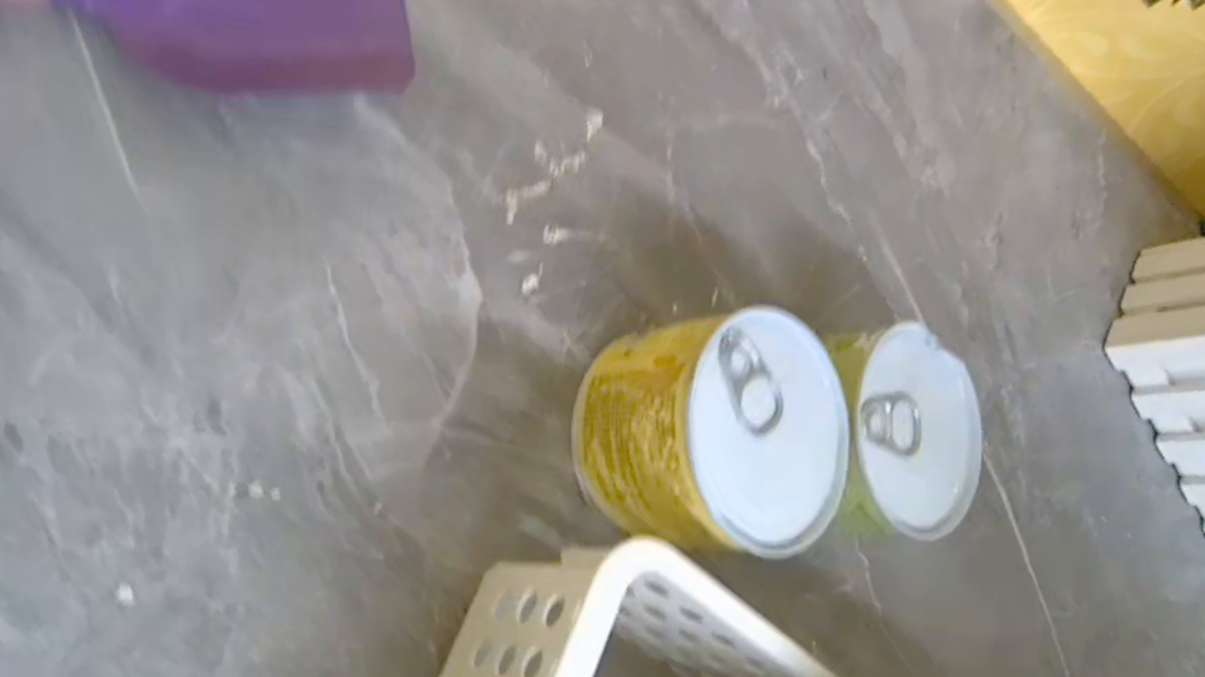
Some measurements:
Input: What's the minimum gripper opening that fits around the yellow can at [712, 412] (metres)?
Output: Around 0.09 metres, I'd say.
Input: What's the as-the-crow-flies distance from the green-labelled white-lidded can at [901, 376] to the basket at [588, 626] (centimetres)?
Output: The distance is about 18 centimetres.
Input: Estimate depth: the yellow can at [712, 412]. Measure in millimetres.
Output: It's about 300 millimetres away.
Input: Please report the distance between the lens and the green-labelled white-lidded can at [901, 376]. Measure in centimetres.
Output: Approximately 36 centimetres.
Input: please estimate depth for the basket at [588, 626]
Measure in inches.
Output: The camera is 9 inches from the basket at [588, 626].
